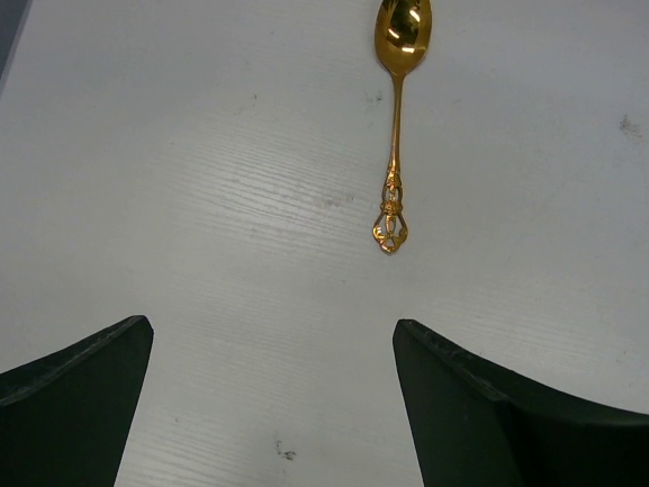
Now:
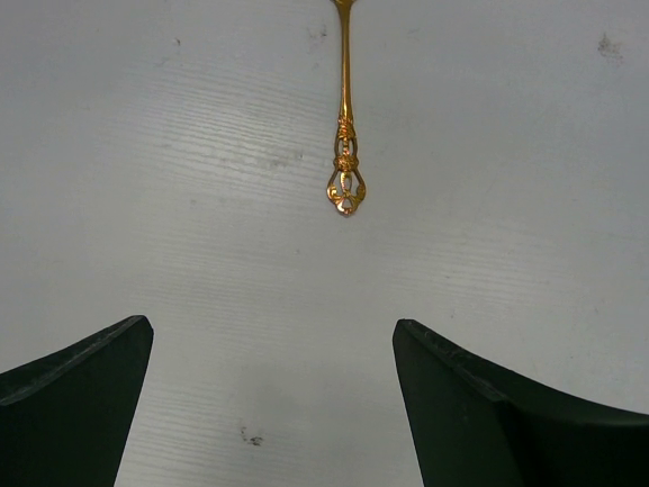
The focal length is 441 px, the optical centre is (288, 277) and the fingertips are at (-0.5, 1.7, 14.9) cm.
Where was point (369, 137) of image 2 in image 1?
[413, 188]
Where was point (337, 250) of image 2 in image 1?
[379, 283]
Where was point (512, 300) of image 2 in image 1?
[538, 344]
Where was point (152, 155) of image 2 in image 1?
[222, 187]
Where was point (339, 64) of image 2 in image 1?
[391, 124]
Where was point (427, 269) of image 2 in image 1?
[460, 308]
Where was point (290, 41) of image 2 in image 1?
[350, 102]
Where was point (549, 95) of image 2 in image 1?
[576, 163]
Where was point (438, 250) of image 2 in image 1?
[470, 291]
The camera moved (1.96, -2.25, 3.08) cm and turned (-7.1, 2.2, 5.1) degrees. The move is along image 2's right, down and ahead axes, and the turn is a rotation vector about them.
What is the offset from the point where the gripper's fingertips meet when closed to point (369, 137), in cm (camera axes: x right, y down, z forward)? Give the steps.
Match in image 1: (413, 188)
Lens distortion: small
With the camera's turn undone = (413, 188) rotated by (7.1, -2.2, -5.1) degrees = (388, 120)
Shift in x = 388 - 369 = 19 px
Pixels from centre = 388 - 288 = 100 px
Depth = (focal length × move right - pixels from centre × move ahead) / shift = (441 × 1.96 - 100 × 3.08) / 19 = (864.36 - 308) / 19 = 556.36 / 19 = 29.3 cm
Right of the camera = (x - centre x) × depth / focal length = (369 - 288) × 29.3 / 441 = 5.4 cm
Down from the camera = (y - centre y) × depth / focal length = (137 - 277) × 29.3 / 441 = -9.3 cm
From the fingertips = (right, down, depth) - fingertips = (5.4, -9.3, 29.3) - (-0.5, 1.7, 14.9) = (5.9, -11.0, 14.4) cm
If I closed now, would that point be between the fingertips? no
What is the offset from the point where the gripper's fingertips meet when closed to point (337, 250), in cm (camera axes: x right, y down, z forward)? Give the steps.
Match in image 1: (379, 283)
Lens distortion: small
With the camera's turn undone = (379, 283) rotated by (7.1, -2.2, -5.1) degrees = (360, 221)
Shift in y = 221 - 250 = -29 px
Pixels from centre = 221 - 277 = -56 px
Depth = (focal length × move down - pixels from centre × move ahead) / shift = (441 × (-2.25) - (-56) × 3.08) / (-29) = (-992.25 - (-172.48)) / (-29) = -819.77 / (-29) = 28.3 cm
Right of the camera = (x - centre x) × depth / focal length = (337 - 288) × 28.3 / 441 = 3.1 cm
Down from the camera = (y - centre y) × depth / focal length = (250 - 277) × 28.3 / 441 = -1.7 cm
From the fingertips = (right, down, depth) - fingertips = (3.1, -1.7, 28.3) - (-0.5, 1.7, 14.9) = (3.6, -3.4, 13.4) cm
If I closed now, would that point be between the fingertips? no
